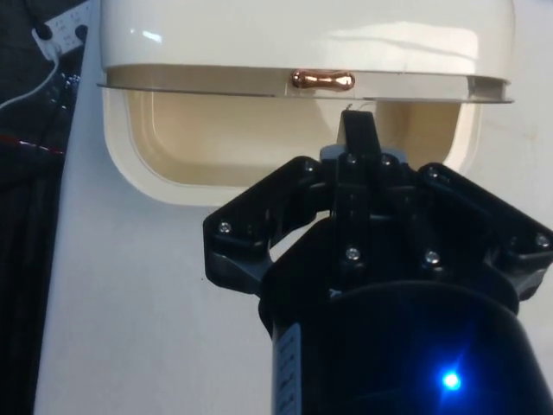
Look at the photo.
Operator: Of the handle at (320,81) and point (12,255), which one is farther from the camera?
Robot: That would be point (12,255).
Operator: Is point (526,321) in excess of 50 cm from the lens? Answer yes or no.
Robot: Yes.
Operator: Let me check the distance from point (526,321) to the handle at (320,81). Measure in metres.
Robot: Just about 0.517 m.
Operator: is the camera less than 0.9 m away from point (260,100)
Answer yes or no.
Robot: Yes.
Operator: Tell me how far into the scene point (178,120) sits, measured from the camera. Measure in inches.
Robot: Looks like 24.4 in.
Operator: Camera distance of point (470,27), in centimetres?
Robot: Somewhere near 36.7 cm.
